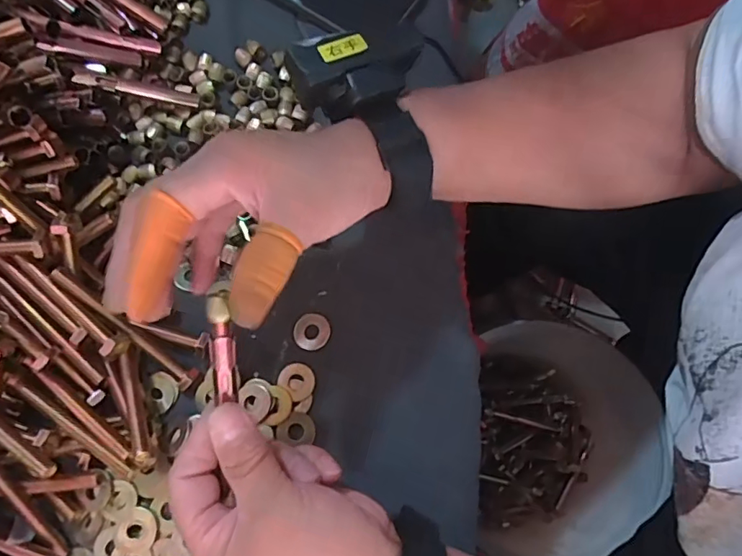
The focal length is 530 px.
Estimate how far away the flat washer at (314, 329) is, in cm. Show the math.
Endpoints: (292, 332), (331, 332)
Actual size ≈ 2.6 cm
Apparent size = 331 - 292 = 39 px
Depth = focal length * actual size / apparent size = 530 * 2.6 / 39 = 35.3 cm
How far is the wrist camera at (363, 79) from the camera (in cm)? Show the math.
Endpoints: (288, 71), (424, 40)
Actual size ≈ 7.4 cm
Apparent size = sqrt((424 - 288)^2 + (71 - 40)^2) = 139 px
Depth = focal length * actual size / apparent size = 530 * 7.4 / 139 = 28.2 cm
